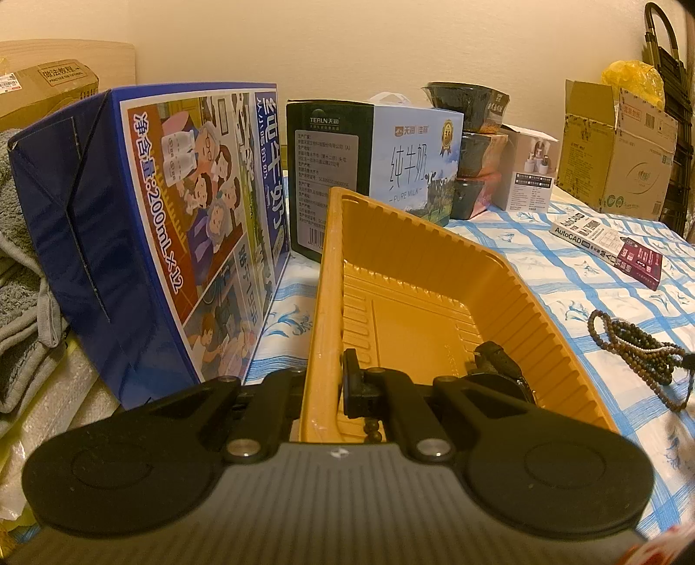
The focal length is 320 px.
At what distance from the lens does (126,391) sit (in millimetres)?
182

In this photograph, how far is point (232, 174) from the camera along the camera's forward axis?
8.37 inches

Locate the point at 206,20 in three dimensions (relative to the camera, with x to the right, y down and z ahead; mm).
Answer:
(-484, -939, 841)

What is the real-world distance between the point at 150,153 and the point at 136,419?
0.108 metres

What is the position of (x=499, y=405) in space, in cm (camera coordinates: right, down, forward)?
(4.0, 3.2, 6.9)

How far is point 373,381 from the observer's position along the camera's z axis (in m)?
0.103

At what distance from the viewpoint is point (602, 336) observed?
0.931ft

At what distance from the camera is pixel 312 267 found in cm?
40.2

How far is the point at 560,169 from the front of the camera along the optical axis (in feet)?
2.955

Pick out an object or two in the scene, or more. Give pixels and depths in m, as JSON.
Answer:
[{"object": "orange ribbed plastic tray", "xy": [523, 320], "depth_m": 0.261}, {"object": "yellow tray", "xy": [435, 278], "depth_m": 0.334}]

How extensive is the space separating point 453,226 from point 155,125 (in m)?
0.509

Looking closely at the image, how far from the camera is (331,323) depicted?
13.9cm

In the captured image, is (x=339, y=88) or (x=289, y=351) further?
(x=339, y=88)

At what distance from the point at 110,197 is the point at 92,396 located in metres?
0.164

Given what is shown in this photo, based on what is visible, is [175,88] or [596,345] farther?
[596,345]

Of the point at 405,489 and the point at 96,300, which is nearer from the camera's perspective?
the point at 405,489

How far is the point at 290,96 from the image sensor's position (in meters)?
1.042

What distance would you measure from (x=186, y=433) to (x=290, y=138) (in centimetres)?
35.9
